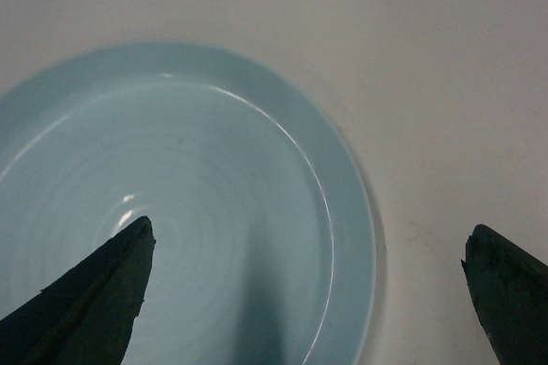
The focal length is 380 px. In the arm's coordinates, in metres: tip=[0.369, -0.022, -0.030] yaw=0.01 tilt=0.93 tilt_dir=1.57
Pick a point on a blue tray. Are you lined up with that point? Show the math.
Blue tray: at (184, 204)
Going straight down, the gripper lands at: (294, 259)
Offset right in the picture ~ -0.048 m
Offset up in the picture ~ 0.021 m
Picture right, in the arm's axes = (cos(yaw), sin(yaw)) = (cos(0.01), sin(0.01)) = (1.000, 0.010)
Picture up, in the arm's axes = (-sin(yaw), cos(yaw)) = (-0.010, 1.000)
Move = offset right * picture right + offset up * picture up = -0.048 * (1.000, 0.010) + 0.021 * (-0.010, 1.000) = (-0.048, 0.021) m
Target = tip + move = (0.369, -0.022) + (-0.048, 0.021) = (0.321, -0.001) m
Length of the move = sqrt((-0.048)**2 + 0.021**2) = 0.052 m
Lined up (within 0.02 m)? 0.052 >= 0.02, so no
